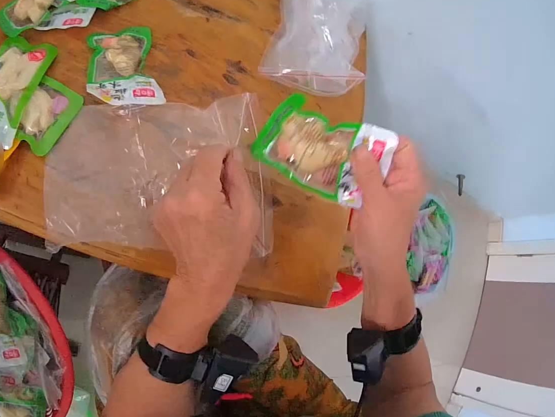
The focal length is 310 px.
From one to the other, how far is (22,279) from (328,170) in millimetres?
399

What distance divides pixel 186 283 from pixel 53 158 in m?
0.193

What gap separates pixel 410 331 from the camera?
0.298 m

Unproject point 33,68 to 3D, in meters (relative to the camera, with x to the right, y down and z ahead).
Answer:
(-0.260, -0.150, 0.228)

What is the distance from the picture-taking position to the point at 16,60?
217mm

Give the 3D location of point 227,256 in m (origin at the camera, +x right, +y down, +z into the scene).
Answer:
(-0.039, 0.038, 0.238)

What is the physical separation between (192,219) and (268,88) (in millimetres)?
224

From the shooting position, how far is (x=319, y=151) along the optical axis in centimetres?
27.1

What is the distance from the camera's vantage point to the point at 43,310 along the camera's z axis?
307mm

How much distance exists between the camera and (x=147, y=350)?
246mm

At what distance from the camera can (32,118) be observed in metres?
0.233

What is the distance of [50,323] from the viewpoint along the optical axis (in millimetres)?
311

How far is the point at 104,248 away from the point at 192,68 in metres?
0.231

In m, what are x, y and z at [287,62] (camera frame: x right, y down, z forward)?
(0.018, -0.190, 0.373)

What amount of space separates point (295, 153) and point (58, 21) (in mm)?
317

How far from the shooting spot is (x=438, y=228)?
100.6 cm

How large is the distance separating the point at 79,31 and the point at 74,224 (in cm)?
22.3

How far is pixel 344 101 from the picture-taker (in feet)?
1.413
